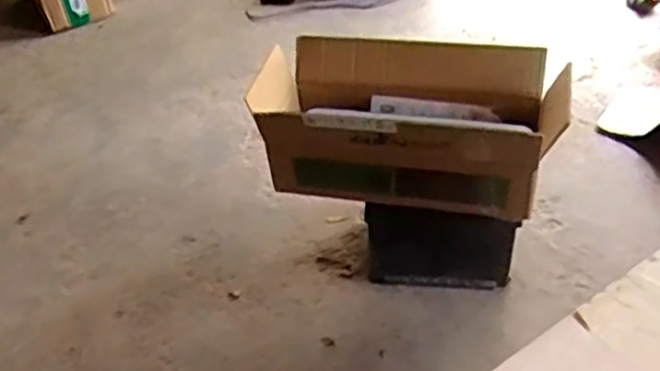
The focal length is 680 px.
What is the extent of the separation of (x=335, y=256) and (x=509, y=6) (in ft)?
2.604

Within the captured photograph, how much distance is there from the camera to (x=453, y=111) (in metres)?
1.019

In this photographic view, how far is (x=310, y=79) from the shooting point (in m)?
1.074

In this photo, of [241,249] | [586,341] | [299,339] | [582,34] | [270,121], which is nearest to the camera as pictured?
[586,341]

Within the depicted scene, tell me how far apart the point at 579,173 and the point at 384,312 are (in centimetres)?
45.5

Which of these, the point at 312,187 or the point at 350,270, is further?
the point at 350,270

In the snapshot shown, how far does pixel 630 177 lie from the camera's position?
1.232 metres

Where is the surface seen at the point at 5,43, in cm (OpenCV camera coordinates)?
(-85.8, -37.4, 179.9)

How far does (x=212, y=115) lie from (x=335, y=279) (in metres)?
0.518

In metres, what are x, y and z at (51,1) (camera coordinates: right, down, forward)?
(-0.710, -0.468, 1.733)

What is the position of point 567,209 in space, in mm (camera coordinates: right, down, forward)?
(414, 41, 1187)

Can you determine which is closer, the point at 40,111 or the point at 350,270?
the point at 350,270

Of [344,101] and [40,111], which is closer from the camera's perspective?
[344,101]

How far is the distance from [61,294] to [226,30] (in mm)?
784

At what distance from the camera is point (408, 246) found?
104.8 cm

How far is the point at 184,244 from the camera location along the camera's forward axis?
48.51 inches

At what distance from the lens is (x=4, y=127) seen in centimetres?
155.1

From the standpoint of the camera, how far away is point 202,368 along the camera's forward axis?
3.455 ft

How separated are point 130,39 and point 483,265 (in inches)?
43.24

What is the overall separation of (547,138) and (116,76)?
108.8 cm

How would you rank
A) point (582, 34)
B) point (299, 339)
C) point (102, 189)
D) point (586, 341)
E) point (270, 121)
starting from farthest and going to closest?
point (582, 34), point (102, 189), point (299, 339), point (270, 121), point (586, 341)

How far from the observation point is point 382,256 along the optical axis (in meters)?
1.082

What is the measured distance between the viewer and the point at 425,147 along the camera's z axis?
0.896 metres
